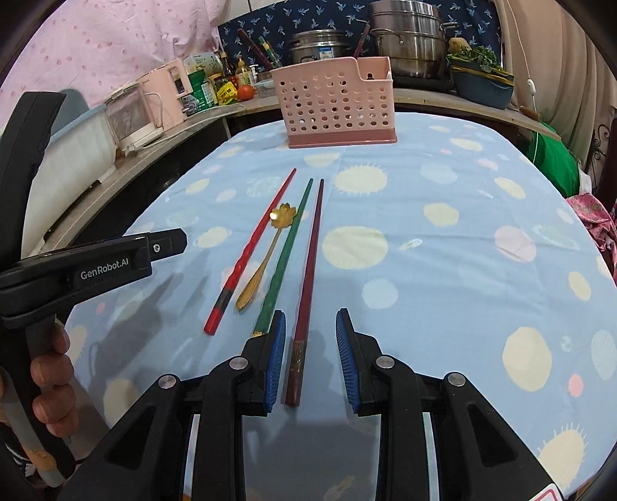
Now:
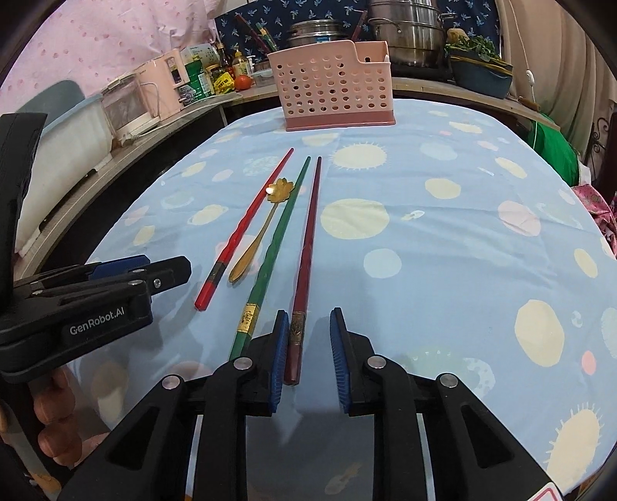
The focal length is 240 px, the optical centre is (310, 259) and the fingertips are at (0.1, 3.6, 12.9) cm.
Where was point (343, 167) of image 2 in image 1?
[344, 191]
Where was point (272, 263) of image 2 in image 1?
[277, 291]
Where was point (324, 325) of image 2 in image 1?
[323, 353]
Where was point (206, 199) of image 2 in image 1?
[210, 220]
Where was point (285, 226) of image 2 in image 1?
[288, 254]
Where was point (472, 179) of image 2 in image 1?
[471, 204]
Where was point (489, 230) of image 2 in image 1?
[485, 258]
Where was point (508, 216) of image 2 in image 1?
[503, 243]
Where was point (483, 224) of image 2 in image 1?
[479, 251]
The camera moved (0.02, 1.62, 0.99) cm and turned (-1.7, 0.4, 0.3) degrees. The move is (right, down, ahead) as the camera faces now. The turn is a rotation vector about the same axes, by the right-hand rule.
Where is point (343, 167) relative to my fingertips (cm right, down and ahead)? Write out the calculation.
Match in image 1: (344, 191)
Lens distortion: too large to triangulate
Depth ≈ 23.8 cm
Right of the camera ≈ 3.5 cm
Down from the camera ≈ -9.6 cm
Offset = (right, down, depth) - fingertips = (3.5, -9.6, 23.8) - (0.1, 3.6, 12.9) = (3.4, -13.2, 10.9) cm
Would the fingertips close on that exact spot? no
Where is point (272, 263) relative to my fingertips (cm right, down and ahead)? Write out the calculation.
Match in image 1: (277, 291)
Lens distortion: small
Corrected for the turn = (277, 291) rotated by (1.7, -0.4, -0.3) degrees = (276, 284)
Parallax in y = 284 - 263 = 21 px
Pixels from centre = 284 - 259 = 25 px
Depth = (focal length × move down - pixels from centre × move ahead) / parallax = (240 × 1.62 - 25 × 0.99) / 21 = (388.8 - 24.75) / 21 = 364.05 / 21 = 17.3 cm
Right of the camera = (x - centre x) × depth / focal length = (272 - 310) × 17.3 / 240 = -2.7 cm
Down from the camera = (y - centre y) × depth / focal length = (263 - 259) × 17.3 / 240 = 0.3 cm
Offset = (right, down, depth) - fingertips = (-2.7, 0.3, 17.3) - (0.1, 3.6, 12.9) = (-2.8, -3.3, 4.4) cm
Would the fingertips close on that exact spot? no
